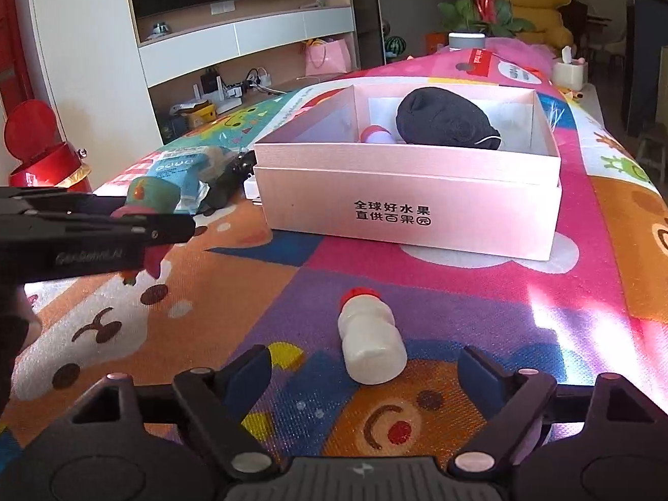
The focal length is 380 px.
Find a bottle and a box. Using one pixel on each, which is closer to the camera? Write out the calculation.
Bottle: pixel (371, 338), depth ≈ 15.2 cm
Box: pixel (409, 194), depth ≈ 22.0 cm
Compare the depths: 15.2 < 22.0
Answer: bottle
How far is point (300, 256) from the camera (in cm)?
24.9
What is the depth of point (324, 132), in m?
0.333
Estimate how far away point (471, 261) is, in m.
0.224
